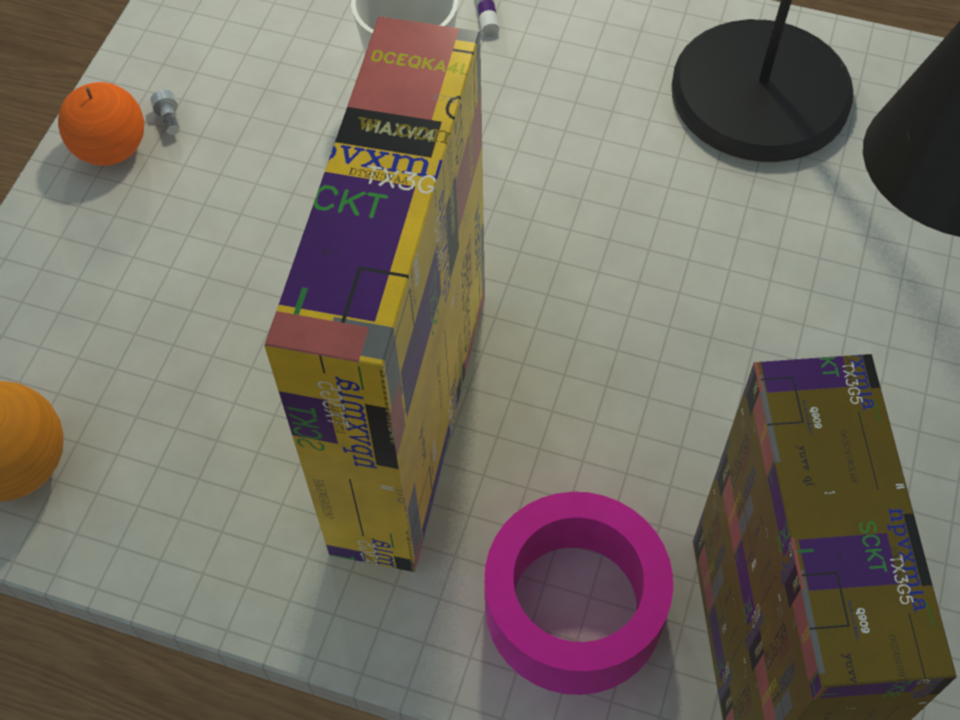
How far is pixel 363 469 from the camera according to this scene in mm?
680

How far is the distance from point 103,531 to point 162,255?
0.213 meters

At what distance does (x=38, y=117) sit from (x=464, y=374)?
1.348m

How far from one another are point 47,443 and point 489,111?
41.3cm

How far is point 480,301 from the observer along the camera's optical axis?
881mm

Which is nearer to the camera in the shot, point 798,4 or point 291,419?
point 291,419

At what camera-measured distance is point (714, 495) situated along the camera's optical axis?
28.66 inches

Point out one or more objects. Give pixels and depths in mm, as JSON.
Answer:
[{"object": "box", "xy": [817, 555], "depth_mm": 562}]

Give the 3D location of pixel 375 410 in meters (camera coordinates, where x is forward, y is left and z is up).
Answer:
(0.616, 0.050, -0.024)

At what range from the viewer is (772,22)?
1004mm

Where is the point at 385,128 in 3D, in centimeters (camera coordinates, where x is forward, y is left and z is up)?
(64.5, 4.7, 11.6)

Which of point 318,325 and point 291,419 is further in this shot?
point 291,419

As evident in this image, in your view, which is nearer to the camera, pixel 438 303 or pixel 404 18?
pixel 438 303

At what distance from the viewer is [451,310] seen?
2.475 ft

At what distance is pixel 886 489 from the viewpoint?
57.8 cm

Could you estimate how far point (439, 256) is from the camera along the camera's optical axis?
678 millimetres

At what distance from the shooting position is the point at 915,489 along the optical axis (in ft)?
2.702

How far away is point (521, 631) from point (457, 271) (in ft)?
0.689
